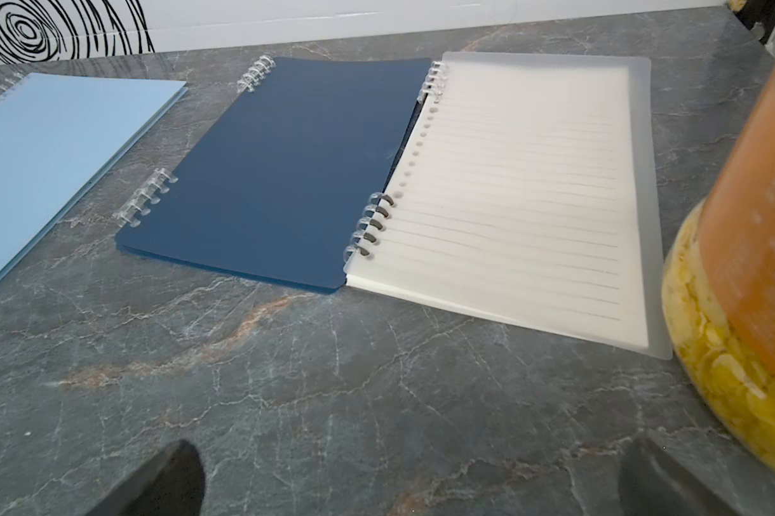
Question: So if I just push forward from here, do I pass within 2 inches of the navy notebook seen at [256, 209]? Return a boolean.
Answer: false

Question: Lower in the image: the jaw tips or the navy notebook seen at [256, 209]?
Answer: the jaw tips

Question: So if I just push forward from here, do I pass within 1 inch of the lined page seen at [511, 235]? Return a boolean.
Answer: false

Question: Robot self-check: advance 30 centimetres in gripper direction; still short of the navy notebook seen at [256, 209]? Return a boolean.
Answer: false

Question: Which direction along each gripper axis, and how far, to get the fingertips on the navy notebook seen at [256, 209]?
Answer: 9.9 centimetres to the left, 2.7 centimetres down, 17.7 centimetres forward

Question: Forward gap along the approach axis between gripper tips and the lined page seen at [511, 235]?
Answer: 13.9 centimetres

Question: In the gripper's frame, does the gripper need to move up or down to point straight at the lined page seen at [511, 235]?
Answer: down

